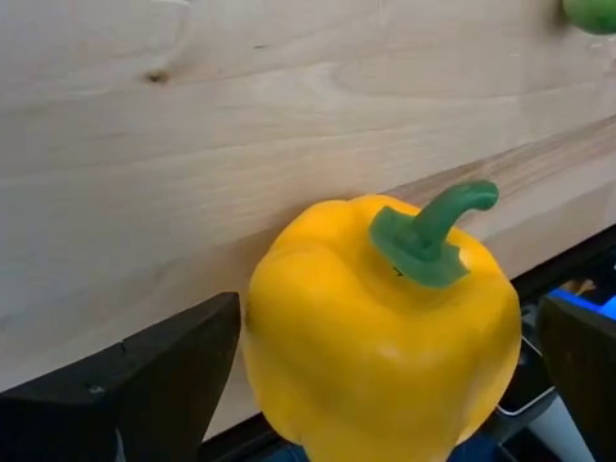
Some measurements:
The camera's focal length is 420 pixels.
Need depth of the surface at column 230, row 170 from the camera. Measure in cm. 11.8 cm, roughly.
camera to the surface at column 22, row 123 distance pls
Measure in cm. Somewhere near 9.2 cm.
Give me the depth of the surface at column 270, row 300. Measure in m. It's about 0.105 m away.
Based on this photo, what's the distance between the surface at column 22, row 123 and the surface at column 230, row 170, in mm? Somewhere around 47 mm.
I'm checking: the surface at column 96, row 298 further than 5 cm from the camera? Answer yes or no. yes
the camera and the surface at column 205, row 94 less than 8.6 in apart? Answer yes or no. yes
